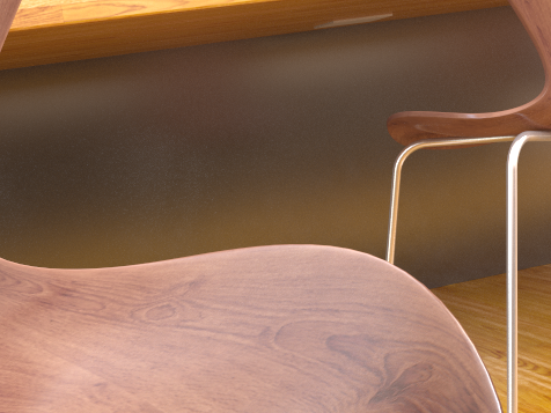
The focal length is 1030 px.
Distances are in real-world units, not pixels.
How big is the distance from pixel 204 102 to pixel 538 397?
2.95 feet

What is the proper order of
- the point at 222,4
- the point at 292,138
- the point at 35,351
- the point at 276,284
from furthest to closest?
the point at 292,138, the point at 222,4, the point at 35,351, the point at 276,284

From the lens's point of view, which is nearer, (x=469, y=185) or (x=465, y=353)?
(x=465, y=353)

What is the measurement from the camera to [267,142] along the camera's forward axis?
6.64 ft

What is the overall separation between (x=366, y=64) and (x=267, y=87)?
0.21 metres

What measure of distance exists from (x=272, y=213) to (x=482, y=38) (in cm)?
58

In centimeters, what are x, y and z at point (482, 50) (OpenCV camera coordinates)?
(43, -32, 217)

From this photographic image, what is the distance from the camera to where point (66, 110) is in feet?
6.21

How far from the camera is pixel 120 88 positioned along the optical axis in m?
1.92

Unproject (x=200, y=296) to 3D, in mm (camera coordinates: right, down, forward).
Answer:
(-26, 31, 354)

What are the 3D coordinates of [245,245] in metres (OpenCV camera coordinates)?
(-0.06, 0.08, 2.02)

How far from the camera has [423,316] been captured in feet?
0.77

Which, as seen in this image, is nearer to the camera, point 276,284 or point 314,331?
point 314,331

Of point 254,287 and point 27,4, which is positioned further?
point 27,4

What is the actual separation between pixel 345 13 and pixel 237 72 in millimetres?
377

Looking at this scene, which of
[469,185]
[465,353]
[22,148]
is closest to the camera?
[465,353]

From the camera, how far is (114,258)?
6.35ft

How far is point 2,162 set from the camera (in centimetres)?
186

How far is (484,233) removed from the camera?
2.20 m

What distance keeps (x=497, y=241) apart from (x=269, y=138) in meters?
0.56

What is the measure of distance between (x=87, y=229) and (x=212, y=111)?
1.08 feet

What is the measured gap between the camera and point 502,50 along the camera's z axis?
7.17 ft

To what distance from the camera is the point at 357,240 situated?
6.89 ft
